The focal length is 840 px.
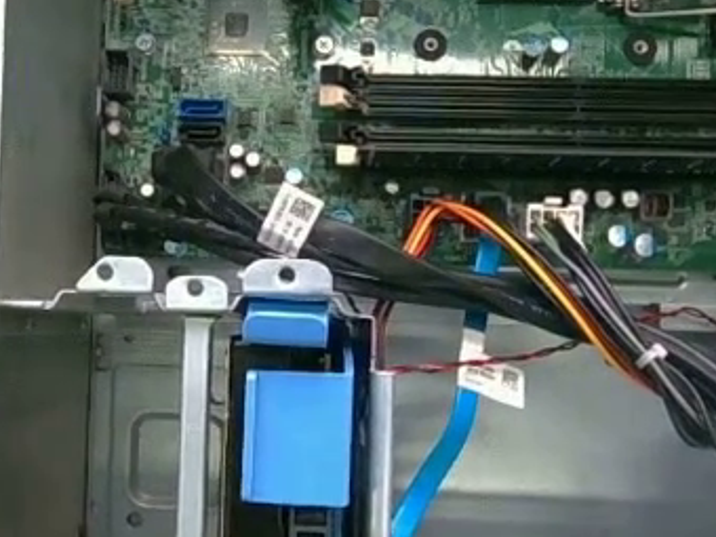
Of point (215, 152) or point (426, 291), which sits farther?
point (215, 152)

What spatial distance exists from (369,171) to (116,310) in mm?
141

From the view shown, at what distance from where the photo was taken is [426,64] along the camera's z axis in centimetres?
31.1

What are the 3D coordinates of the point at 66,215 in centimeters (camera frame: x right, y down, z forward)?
(-9.0, -1.6, 25.2)

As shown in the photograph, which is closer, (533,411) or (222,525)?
(222,525)

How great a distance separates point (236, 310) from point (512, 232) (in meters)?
0.122

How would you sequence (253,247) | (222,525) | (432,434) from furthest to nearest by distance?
1. (432,434)
2. (253,247)
3. (222,525)

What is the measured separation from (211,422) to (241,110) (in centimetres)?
16.5

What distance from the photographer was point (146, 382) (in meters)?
0.314

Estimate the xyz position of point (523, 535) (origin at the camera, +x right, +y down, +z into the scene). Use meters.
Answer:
(0.062, 0.101, 0.319)

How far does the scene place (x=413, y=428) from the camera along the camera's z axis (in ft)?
1.049

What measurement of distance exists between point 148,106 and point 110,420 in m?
0.120

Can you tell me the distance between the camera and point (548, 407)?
32.4cm

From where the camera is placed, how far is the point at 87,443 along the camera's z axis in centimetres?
31.0

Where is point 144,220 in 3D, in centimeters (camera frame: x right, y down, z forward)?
(-6.6, -1.5, 25.5)

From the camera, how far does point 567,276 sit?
10.39 inches

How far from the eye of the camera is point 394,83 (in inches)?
11.92

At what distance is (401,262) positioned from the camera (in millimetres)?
239

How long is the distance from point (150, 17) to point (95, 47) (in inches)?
1.00

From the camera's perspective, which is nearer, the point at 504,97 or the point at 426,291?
the point at 426,291

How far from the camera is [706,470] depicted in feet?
1.064

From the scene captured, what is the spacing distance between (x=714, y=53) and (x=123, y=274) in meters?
0.245

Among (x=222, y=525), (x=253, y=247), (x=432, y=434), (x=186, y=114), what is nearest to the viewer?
(x=222, y=525)
